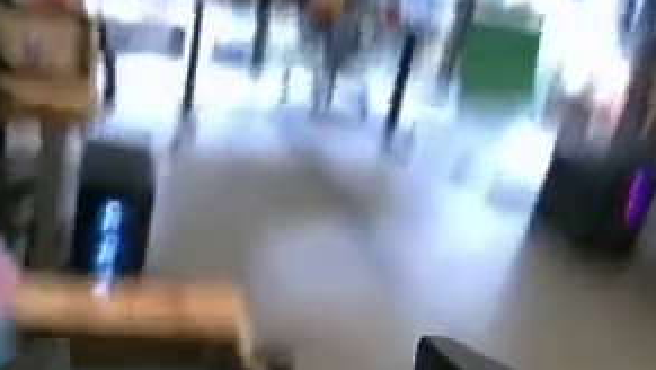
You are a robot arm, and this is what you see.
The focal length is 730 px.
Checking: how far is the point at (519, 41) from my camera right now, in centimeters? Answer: 505.7
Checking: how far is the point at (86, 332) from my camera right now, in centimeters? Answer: 80.6
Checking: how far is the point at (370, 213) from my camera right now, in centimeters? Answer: 405.8
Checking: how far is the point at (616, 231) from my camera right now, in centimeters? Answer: 402.2
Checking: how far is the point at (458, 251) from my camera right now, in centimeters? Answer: 381.2
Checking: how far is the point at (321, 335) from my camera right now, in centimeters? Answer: 265.0
